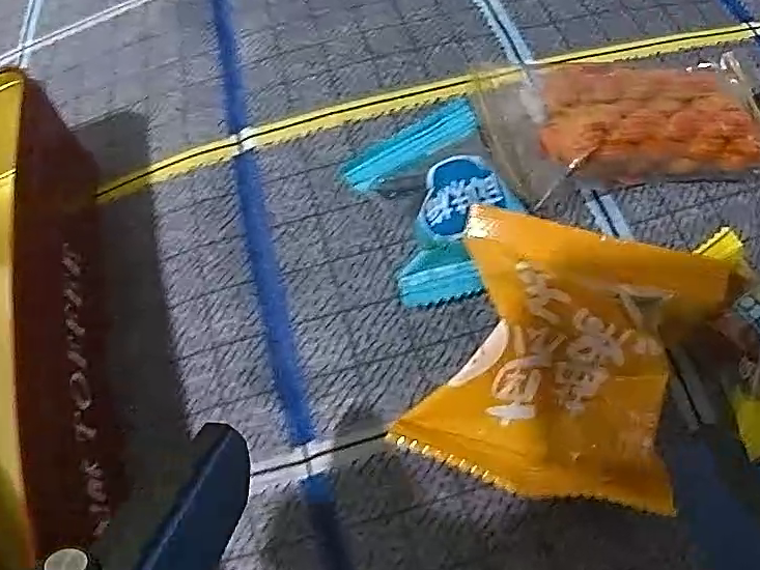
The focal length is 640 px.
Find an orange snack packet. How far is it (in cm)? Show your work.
Pixel: (556, 409)
Edges: (524, 495), (594, 233)
Size in the image = sqrt((594 - 524)^2 + (495 - 233)^2) = 271 px
Actual size ≈ 6.5 cm
Distance = focal length * actual size / size in the image = 640 * 6.5 / 271 = 15.4 cm
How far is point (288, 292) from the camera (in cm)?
17.7
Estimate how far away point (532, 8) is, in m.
0.236
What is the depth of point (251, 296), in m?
0.176
